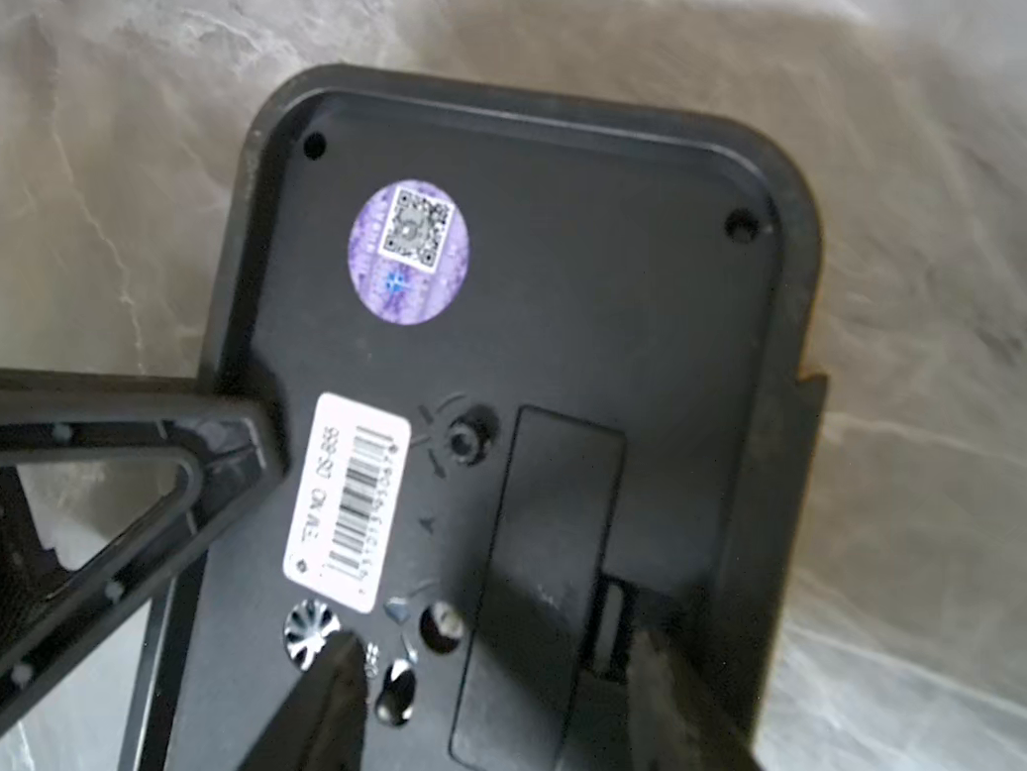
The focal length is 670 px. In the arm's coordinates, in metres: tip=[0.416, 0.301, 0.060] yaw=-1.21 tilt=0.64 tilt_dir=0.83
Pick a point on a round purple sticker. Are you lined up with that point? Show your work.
Round purple sticker: at (409, 248)
Spot straight below the gripper: (523, 636)
Offset right in the image ≈ -0.021 m
Offset up in the image ≈ 0.059 m
Image right, in the arm's axes = (cos(yaw), sin(yaw)) = (cos(-1.21), sin(-1.21)) = (0.353, -0.936)
Image up, in the arm's axes = (-sin(yaw), cos(yaw)) = (0.936, 0.353)
Move = offset right × image right + offset up × image up = -0.021 × (0.353, -0.936) + 0.059 × (0.936, 0.353) = (0.048, 0.040) m
Goal = tip + move = (0.416, 0.301) + (0.048, 0.040) = (0.464, 0.341) m
Length of the move = √(0.048² + 0.040²) = 0.062 m
Lined up (within 0.02 m)? 0.062 ≥ 0.02, so no
